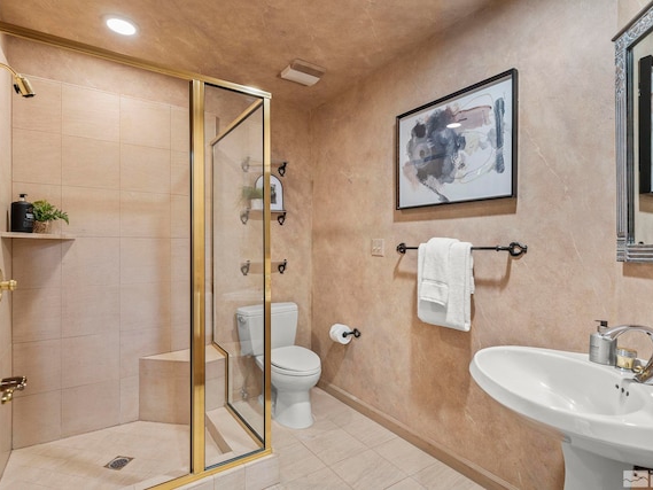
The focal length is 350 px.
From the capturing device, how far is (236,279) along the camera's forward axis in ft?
6.38

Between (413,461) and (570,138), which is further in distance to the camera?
(413,461)

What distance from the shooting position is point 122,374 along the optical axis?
2.22m

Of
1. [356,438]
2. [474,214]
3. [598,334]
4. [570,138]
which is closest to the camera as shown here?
[598,334]

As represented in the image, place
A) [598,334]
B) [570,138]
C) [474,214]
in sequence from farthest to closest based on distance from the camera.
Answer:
[474,214]
[570,138]
[598,334]

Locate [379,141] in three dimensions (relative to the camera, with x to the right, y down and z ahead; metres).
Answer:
(0.36, -0.70, 2.39)

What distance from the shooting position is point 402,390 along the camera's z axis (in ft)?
7.25

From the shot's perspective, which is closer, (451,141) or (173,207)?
(451,141)

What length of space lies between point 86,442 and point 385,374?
5.98 feet

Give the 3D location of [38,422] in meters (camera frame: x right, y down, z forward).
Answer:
(-1.63, 1.01, 1.99)

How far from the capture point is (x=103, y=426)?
2.15 meters

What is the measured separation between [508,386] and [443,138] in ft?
4.35

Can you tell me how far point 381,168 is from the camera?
2.38 meters

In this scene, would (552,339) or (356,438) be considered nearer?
(552,339)

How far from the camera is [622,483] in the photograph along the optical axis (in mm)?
1024

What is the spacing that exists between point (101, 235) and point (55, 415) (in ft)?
3.50

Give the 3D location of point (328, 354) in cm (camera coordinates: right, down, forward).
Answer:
(2, 89, 286)

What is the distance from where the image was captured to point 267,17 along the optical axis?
1.84 m

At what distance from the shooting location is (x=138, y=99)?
86.4 inches

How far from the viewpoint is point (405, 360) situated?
2.19m

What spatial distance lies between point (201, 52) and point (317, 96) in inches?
37.2

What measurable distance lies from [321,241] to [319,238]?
46mm

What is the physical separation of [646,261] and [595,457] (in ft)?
2.18
